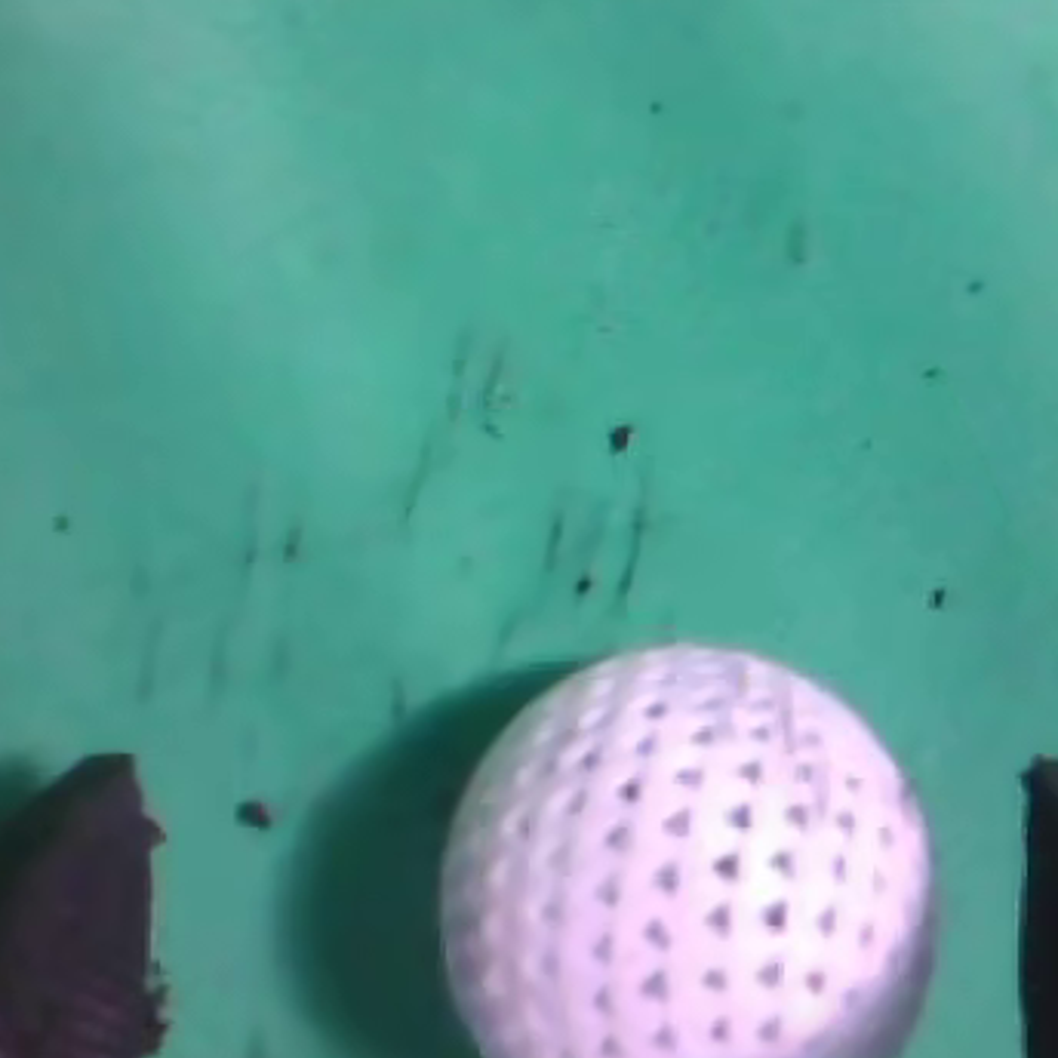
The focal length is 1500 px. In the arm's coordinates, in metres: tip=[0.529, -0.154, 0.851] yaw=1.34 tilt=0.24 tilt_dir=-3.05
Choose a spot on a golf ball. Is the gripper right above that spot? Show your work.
Golf ball: pixel (687, 908)
Going straight down, the gripper lands at: (574, 721)
Offset right in the picture ≈ 0.010 m
Offset up in the picture ≈ -0.011 m
Picture right, in the arm's axes = (cos(yaw), sin(yaw)) = (cos(1.34), sin(1.34)) = (0.229, 0.973)
Picture up, in the arm's axes = (-sin(yaw), cos(yaw)) = (-0.973, 0.229)
Move = offset right · picture right + offset up · picture up = 0.010 · (0.229, 0.973) + (-0.011) · (-0.973, 0.229) = (0.013, 0.007) m
New position = tip + move = (0.529, -0.154) + (0.013, 0.007) = (0.542, -0.147) m
Length of the move = √(0.013² + 0.007²) = 0.015 m
Lined up (within 0.02 m)? 0.015 < 0.02, so yes
